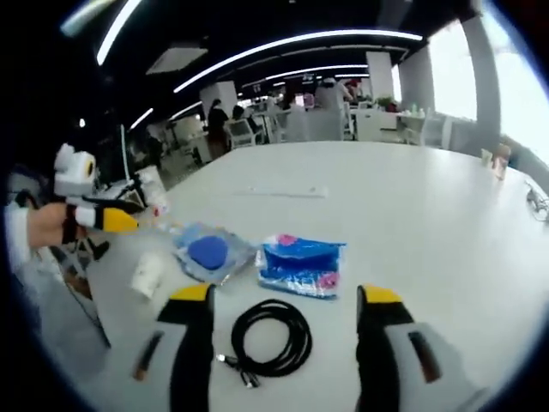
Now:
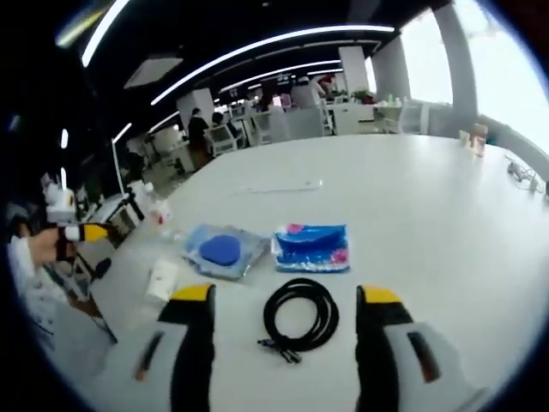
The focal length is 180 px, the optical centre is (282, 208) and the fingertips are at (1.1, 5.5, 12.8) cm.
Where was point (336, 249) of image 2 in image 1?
[326, 271]
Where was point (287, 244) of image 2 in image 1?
[274, 257]
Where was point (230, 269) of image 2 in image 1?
[212, 275]
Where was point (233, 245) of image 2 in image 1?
[221, 249]
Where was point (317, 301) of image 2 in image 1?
[291, 326]
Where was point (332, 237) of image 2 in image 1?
[323, 257]
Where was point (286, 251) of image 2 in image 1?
[271, 264]
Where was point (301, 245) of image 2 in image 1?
[288, 260]
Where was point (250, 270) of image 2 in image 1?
[231, 279]
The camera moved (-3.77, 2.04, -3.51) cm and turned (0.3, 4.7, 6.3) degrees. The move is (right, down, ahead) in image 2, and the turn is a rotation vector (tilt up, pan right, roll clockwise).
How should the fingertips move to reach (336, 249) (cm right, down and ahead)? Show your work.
Match in image 1: (326, 271)
Lens distortion: small
Corrected for the turn = (326, 271) rotated by (-0.3, -4.7, -6.3) degrees = (317, 267)
Parallax in x = 317 - 336 = -19 px
Pixels from centre = 317 - 282 = 35 px
Depth = (focal length * move right - pixels from centre * move ahead) / parallax = (180 * (-3.77) - 35 * (-3.51)) / (-19) = (-678.6 - (-122.85)) / (-19) = -555.75 / (-19) = 29.2 cm
Right of the camera: about 9.3 cm
Down from the camera: about 7.0 cm
From the fingertips = (right, down, depth) - fingertips = (9.3, 7.0, 29.2) - (1.1, 5.5, 12.8) = (8.2, 1.5, 16.4) cm
Between the fingers? no
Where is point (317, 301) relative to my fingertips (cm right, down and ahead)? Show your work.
Match in image 1: (291, 326)
Lens distortion: noticeable, but triangulation still works here
Corrected for the turn = (291, 326) rotated by (-0.3, -4.7, -6.3) degrees = (289, 326)
Parallax in x = 289 - 317 = -28 px
Pixels from centre = 289 - 282 = 7 px
Depth = (focal length * move right - pixels from centre * move ahead) / parallax = (180 * (-3.77) - 7 * (-3.51)) / (-28) = (-678.6 - (-24.57)) / (-28) = -654.03 / (-28) = 23.4 cm
Right of the camera: about 5.2 cm
Down from the camera: about 13.6 cm
From the fingertips = (right, down, depth) - fingertips = (5.2, 13.6, 23.4) - (1.1, 5.5, 12.8) = (4.1, 8.1, 10.6) cm
Between the fingers? no
